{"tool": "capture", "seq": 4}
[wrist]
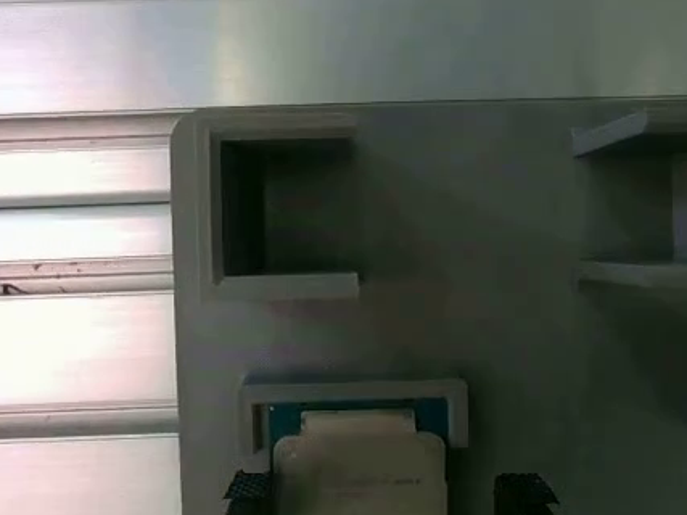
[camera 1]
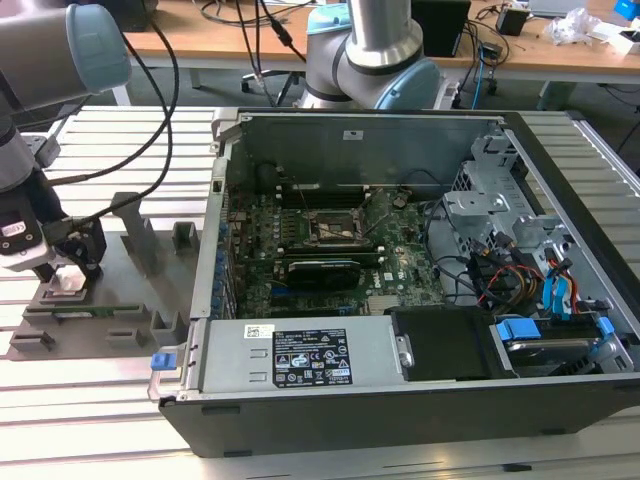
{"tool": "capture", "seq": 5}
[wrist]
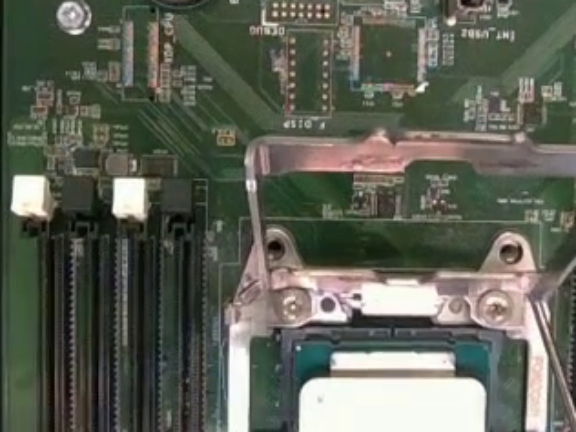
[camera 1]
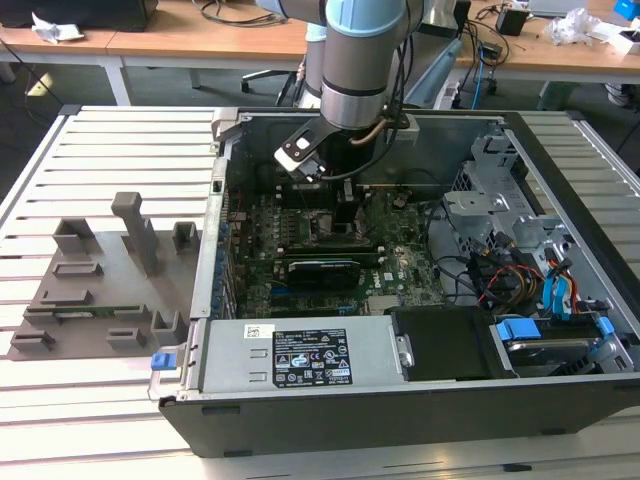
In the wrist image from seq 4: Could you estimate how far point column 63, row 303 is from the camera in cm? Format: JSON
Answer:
{"result_cm": 17.5}
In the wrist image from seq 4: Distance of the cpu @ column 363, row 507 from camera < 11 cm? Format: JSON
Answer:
{"result": false}
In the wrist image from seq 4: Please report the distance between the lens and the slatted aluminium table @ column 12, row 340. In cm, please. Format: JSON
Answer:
{"result_cm": 17.5}
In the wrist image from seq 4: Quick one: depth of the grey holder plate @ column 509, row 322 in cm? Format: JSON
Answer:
{"result_cm": 17.1}
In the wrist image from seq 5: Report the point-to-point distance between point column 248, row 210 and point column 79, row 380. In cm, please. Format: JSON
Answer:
{"result_cm": 5.5}
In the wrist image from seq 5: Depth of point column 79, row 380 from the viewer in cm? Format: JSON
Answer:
{"result_cm": 17.4}
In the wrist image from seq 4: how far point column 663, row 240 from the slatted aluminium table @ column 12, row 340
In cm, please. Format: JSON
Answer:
{"result_cm": 18.0}
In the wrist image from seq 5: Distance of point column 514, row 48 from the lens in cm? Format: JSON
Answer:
{"result_cm": 16.5}
